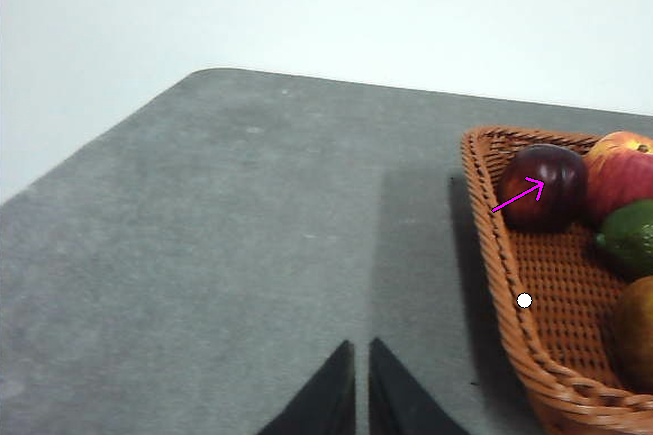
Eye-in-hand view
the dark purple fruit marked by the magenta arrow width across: 61 mm
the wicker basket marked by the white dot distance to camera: 236 mm
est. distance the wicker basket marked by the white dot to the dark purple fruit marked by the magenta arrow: 148 mm
